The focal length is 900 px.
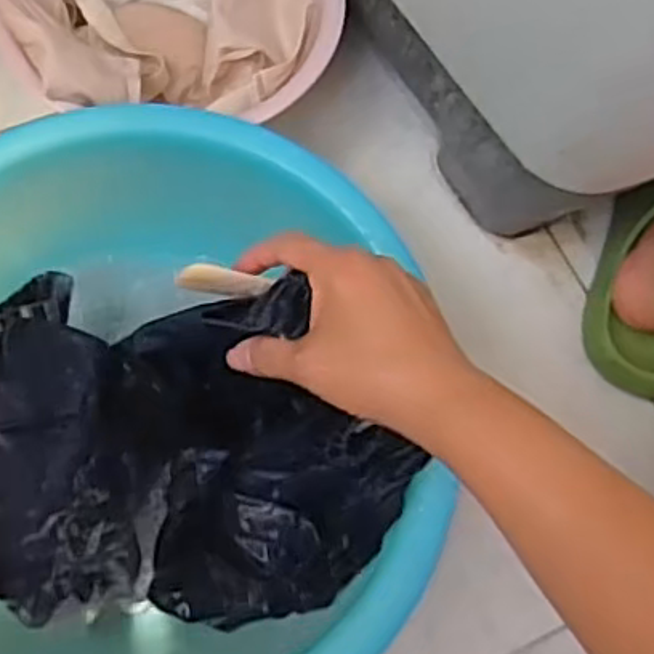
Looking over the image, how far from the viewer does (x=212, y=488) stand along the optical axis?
0.58 metres

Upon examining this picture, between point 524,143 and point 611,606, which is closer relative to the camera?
point 611,606

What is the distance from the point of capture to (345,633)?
52.7cm

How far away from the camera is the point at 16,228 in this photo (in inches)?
23.17

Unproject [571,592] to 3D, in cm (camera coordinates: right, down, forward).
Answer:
(9.0, 9.7, 38.0)

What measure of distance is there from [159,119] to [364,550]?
0.987ft

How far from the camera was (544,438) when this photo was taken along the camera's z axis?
39.2cm

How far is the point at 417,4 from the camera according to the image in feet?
1.96

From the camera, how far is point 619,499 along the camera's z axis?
37.1cm

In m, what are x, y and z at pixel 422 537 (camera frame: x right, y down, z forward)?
(0.050, 0.114, 0.540)

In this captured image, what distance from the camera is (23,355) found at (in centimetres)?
45.7

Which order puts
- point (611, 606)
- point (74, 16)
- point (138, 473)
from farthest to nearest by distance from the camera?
point (74, 16) > point (138, 473) > point (611, 606)

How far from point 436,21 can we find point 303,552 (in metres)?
0.35

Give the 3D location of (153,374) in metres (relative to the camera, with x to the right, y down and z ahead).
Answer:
(-0.100, 0.026, 0.518)

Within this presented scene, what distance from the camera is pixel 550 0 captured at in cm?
49.0

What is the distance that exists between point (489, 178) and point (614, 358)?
16.1 centimetres

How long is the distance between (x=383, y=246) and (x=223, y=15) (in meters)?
0.23

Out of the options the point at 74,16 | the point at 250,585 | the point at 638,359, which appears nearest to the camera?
the point at 250,585

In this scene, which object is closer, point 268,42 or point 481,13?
point 481,13

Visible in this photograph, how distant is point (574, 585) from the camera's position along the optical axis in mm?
378

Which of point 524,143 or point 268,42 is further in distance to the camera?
point 268,42

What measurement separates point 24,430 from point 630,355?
18.72 inches

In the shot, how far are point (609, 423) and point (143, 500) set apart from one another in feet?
1.27
